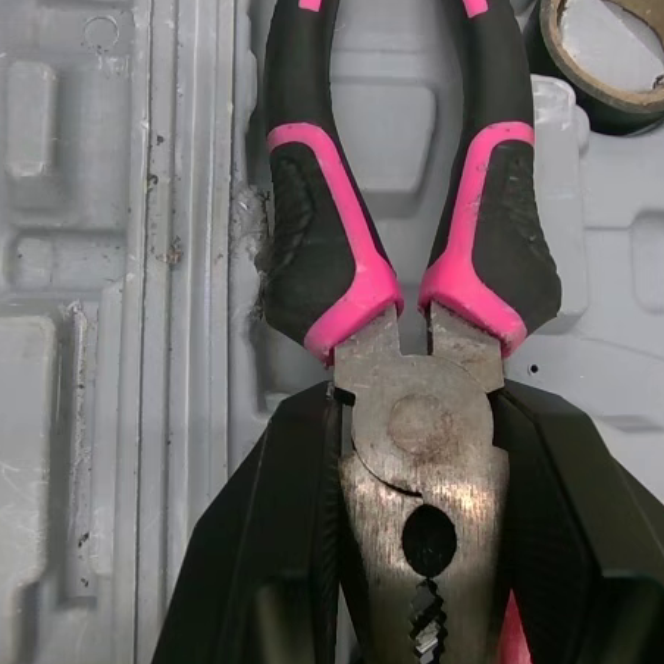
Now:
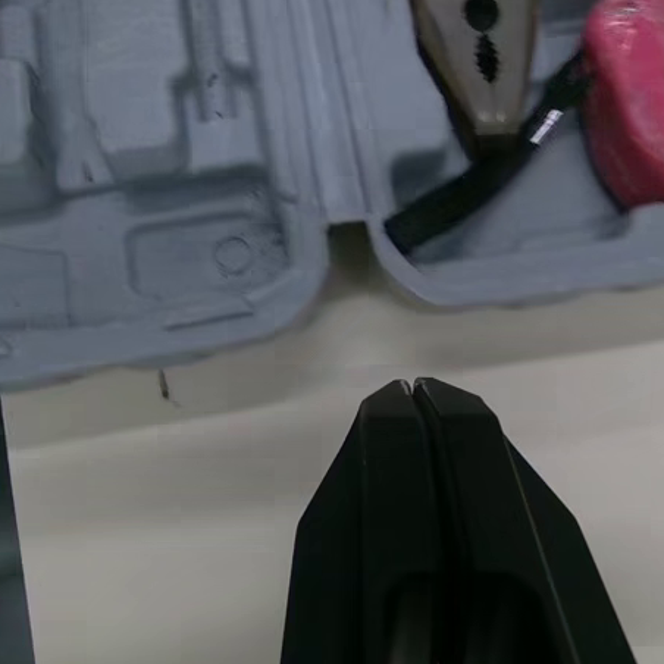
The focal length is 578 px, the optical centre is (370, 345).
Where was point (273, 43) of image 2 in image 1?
[140, 567]
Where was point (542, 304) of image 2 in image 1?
out of view
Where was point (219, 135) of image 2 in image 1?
[75, 633]
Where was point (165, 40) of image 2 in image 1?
[21, 540]
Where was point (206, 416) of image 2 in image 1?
out of view
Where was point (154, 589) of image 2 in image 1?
out of view
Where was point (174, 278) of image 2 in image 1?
out of view
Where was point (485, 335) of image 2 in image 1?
out of view
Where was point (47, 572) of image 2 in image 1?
out of view
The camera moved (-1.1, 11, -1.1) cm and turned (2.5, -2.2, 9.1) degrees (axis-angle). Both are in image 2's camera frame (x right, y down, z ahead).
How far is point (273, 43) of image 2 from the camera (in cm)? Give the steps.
In image 1: (140, 567)
Lens distortion: small
Corrected for the turn = (140, 567) rotated by (-2.5, 2.2, -9.1) degrees = (201, 625)
Parallax in y = 625 - 43 = 582 px
Pixels from centre = 625 - 345 = 280 px
Depth = (focal length * move down - pixels from centre * move ahead) / parallax = (578 * 11 - 280 * (-1.1)) / 582 = (6358 - (-308)) / 582 = 6666 / 582 = 11.5 cm
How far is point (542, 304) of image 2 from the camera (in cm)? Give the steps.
In image 1: out of view, so can't triangulate
Depth ≈ 12.8 cm
